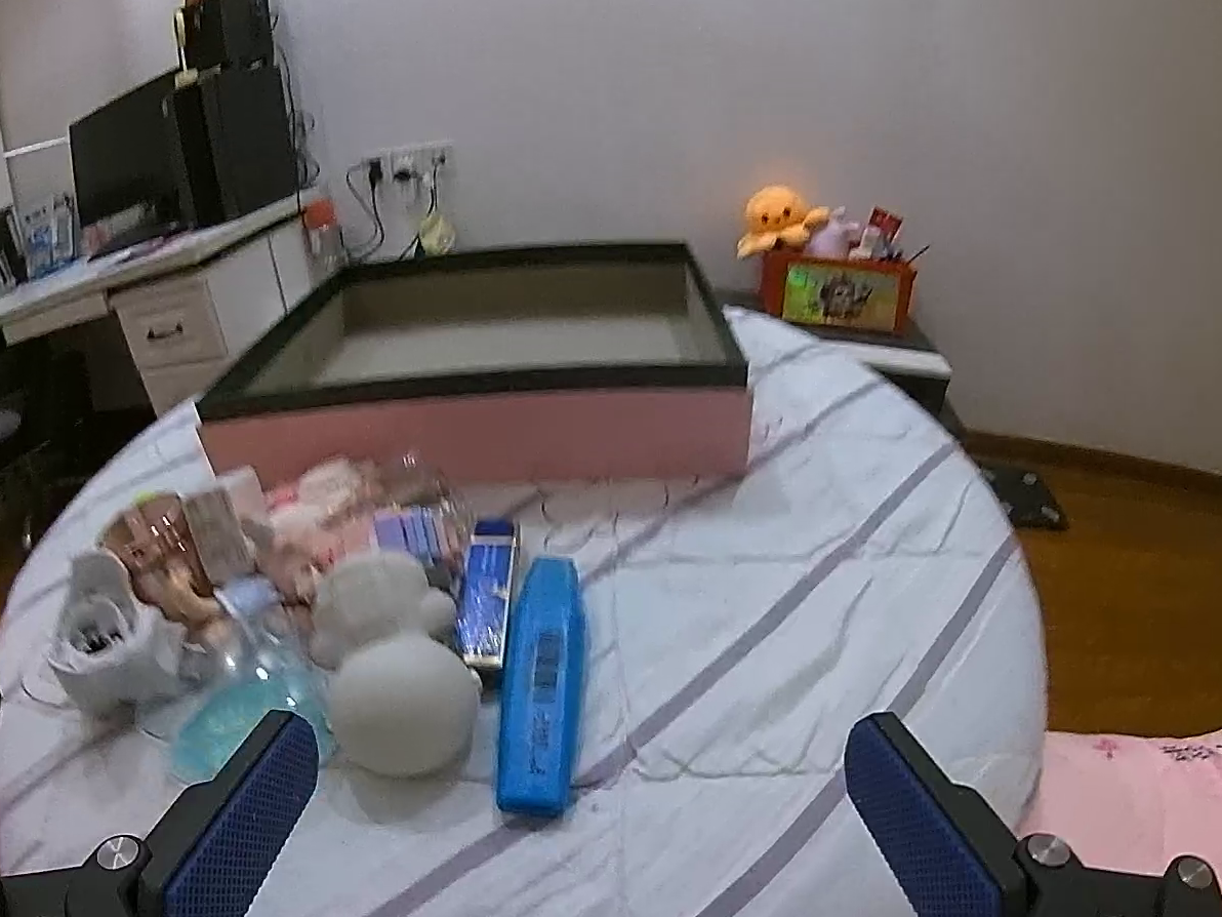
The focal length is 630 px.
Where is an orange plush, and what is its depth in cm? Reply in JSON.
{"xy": [780, 216], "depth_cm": 113.8}
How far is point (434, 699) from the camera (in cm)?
17.8
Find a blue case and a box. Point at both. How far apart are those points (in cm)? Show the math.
Blue case: pixel (541, 683), depth: about 19.7 cm
Box: pixel (488, 411), depth: about 28.2 cm
Gap across the image: about 10.7 cm
Depth gap = 28.2 - 19.7 = 8.5 cm
Distance = sqrt(gap across the image^2 + depth gap^2) = sqrt(10.7^2 + 8.5^2) = 13.7 cm
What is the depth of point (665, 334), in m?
0.429
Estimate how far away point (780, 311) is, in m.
1.244
